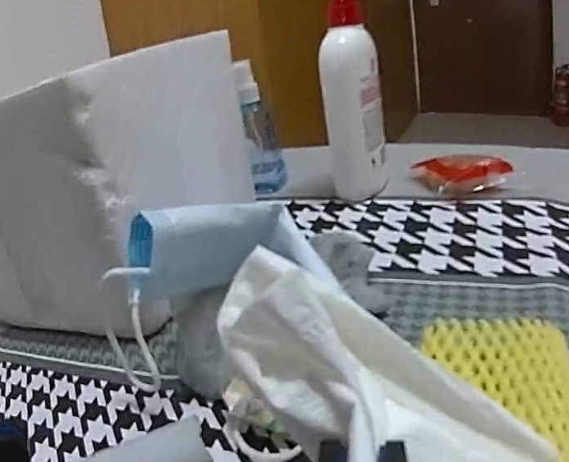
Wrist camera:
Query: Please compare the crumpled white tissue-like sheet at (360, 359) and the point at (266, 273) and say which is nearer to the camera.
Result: the crumpled white tissue-like sheet at (360, 359)
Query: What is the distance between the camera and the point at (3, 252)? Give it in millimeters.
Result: roughly 304 millimeters
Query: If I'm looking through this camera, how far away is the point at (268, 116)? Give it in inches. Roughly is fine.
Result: roughly 19 inches
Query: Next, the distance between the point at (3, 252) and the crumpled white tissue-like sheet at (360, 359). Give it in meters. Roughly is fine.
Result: roughly 0.28 meters
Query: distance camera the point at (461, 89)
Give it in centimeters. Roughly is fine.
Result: roughly 361 centimeters
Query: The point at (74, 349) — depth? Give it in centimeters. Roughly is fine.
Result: roughly 30 centimeters
